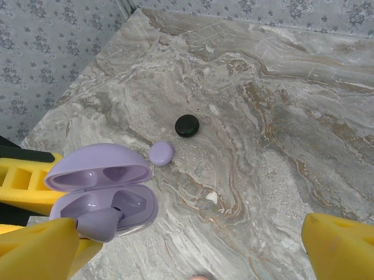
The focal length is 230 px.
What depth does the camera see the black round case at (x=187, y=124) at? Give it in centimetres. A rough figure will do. 45 cm
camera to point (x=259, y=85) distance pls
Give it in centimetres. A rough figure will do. 47 cm
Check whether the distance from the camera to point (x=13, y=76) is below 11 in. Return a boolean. false
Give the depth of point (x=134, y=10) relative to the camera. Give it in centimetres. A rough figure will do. 78 cm
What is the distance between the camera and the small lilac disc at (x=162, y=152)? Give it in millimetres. 437 mm
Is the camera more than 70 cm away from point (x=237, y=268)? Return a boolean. false
